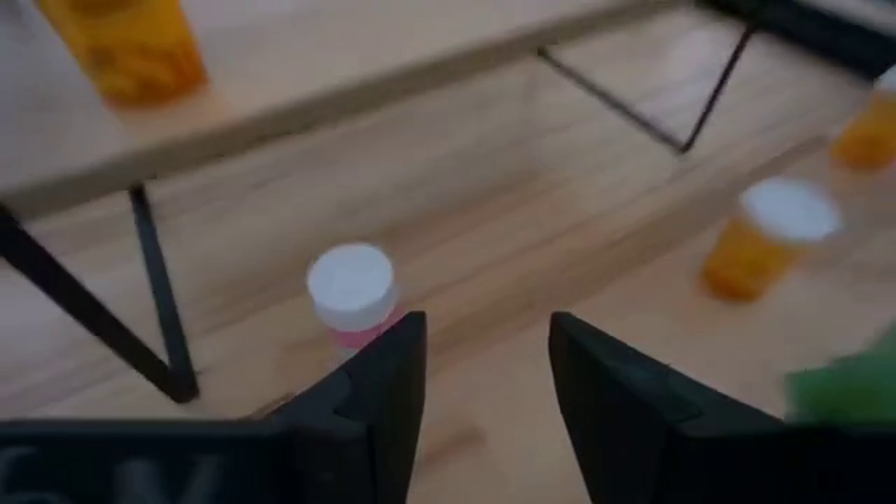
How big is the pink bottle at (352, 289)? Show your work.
True span ≈ 4.3 cm
Endpoints: (343, 244), (362, 333)
Span in the image = √((362 - 343)² + (333 - 244)²) = 91 px
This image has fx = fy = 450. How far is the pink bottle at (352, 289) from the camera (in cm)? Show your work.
Depth = focal length · true span / span in the image = 450 · 4.3 / 91 = 21.3 cm
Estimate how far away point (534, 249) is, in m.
0.318
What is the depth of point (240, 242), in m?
0.318
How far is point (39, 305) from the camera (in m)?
0.283
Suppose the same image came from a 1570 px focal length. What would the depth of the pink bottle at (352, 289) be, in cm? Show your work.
Depth = focal length · true span / span in the image = 1570 · 4.3 / 91 = 74.2 cm
